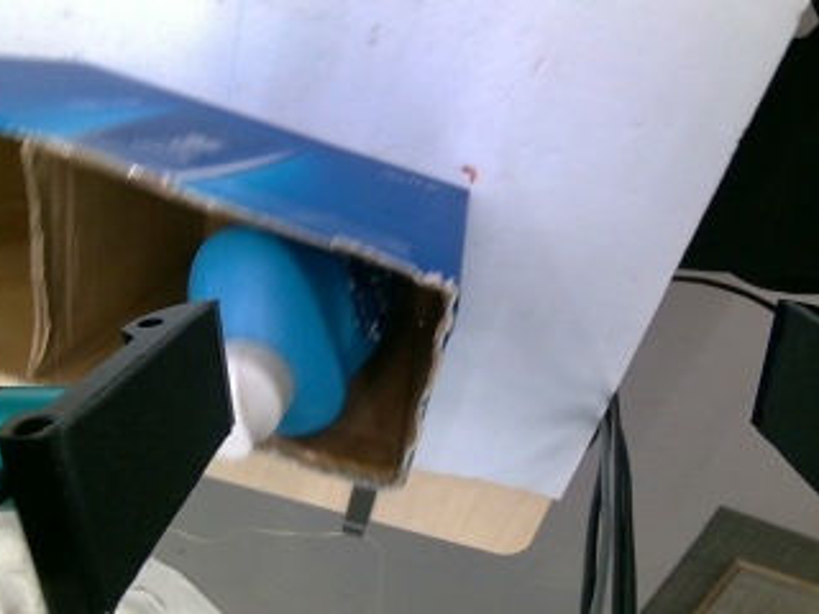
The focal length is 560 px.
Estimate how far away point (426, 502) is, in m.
0.46
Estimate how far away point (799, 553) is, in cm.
124.4
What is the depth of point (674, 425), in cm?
113.0
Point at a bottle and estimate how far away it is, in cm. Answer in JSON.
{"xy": [300, 341], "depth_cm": 19.3}
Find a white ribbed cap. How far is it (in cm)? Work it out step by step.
Position in the image: (259, 377)
Endpoints: (254, 443), (261, 346)
Span in pixels = sqrt((261 - 254)^2 + (443 - 346)^2) = 97 px
True span: about 3.1 cm
Distance = focal length * true span / span in pixels = 560 * 3.1 / 97 = 17.9 cm
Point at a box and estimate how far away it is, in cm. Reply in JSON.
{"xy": [75, 172], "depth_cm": 20.6}
